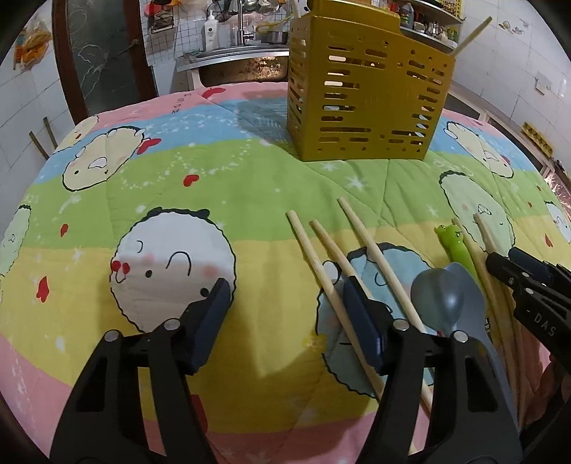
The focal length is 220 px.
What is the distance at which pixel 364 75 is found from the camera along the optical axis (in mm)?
135

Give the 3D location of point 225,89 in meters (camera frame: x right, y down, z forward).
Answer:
(-0.099, -0.227, 0.302)

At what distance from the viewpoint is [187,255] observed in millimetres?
130

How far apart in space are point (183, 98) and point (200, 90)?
39 mm

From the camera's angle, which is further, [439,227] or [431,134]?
[431,134]

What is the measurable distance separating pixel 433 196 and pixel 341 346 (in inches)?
6.06

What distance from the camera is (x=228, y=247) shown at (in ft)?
0.444

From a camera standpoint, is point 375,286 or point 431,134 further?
point 431,134

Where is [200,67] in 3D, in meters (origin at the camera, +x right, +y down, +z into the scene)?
(-0.370, -0.697, 0.728)

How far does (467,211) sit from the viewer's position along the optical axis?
15.9 cm

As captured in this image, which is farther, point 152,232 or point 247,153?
point 247,153

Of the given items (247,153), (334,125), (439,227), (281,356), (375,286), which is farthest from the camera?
(247,153)

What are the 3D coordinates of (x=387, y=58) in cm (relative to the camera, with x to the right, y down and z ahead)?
(8.1, -13.3, 12.1)

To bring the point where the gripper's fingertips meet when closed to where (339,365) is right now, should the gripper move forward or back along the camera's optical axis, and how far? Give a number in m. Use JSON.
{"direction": "back", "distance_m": 0.036}

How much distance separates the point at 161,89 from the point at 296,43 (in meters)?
1.413

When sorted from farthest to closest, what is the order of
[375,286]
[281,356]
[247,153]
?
[247,153], [375,286], [281,356]

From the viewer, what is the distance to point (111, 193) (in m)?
0.162

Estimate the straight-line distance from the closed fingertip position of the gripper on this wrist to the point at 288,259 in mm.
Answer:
16

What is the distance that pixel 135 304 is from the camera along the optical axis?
0.351 feet

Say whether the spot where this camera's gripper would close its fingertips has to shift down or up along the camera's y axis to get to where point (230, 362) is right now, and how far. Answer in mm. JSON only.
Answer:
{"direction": "down", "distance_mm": 34}

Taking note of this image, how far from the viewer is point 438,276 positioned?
113 mm

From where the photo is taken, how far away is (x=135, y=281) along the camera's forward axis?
0.116 metres

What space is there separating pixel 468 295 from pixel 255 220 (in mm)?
154

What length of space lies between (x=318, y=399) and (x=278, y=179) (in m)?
0.154

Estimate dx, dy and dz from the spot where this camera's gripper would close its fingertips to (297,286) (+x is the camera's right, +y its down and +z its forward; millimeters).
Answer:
(7, -2, -9)

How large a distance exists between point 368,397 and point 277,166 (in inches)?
7.07

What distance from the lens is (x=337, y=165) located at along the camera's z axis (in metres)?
0.190
